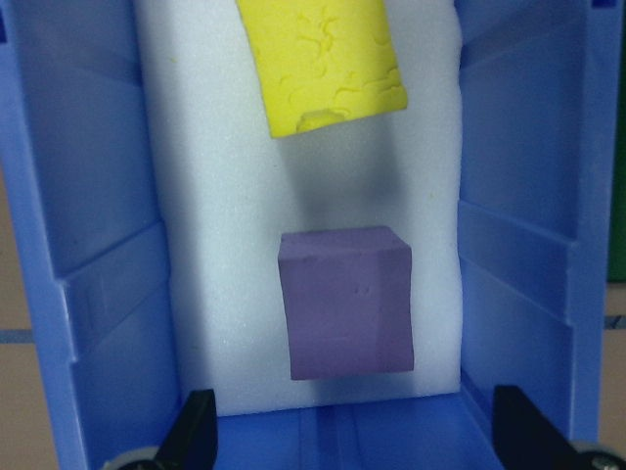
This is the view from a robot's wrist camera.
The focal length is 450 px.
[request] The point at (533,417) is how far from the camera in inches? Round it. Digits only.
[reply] 5
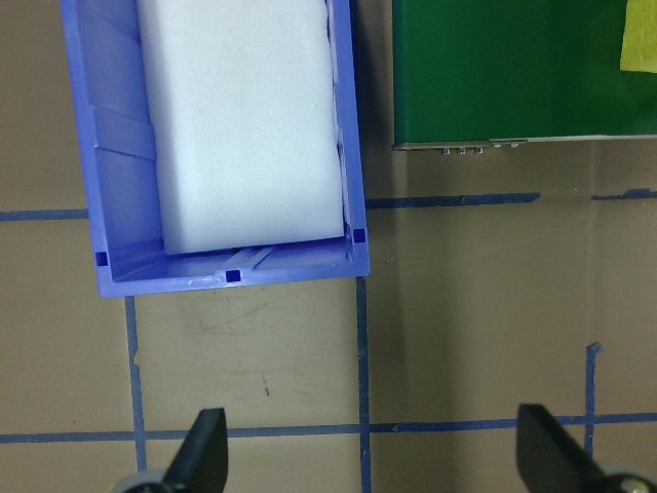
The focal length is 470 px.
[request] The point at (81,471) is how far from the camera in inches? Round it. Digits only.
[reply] 17
